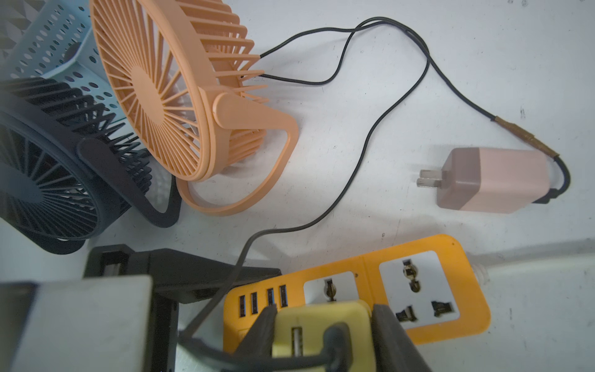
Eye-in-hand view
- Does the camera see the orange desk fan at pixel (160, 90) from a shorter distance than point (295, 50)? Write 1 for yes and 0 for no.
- 1
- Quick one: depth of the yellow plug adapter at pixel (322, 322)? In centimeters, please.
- Somewhere near 7.9 cm.
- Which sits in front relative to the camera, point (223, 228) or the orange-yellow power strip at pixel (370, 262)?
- Looks like the orange-yellow power strip at pixel (370, 262).
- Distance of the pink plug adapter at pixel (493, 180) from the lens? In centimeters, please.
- 12.1 cm.
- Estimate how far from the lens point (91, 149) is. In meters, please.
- It's about 0.157 m away.
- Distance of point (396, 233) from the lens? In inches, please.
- I'd estimate 6.1 in.
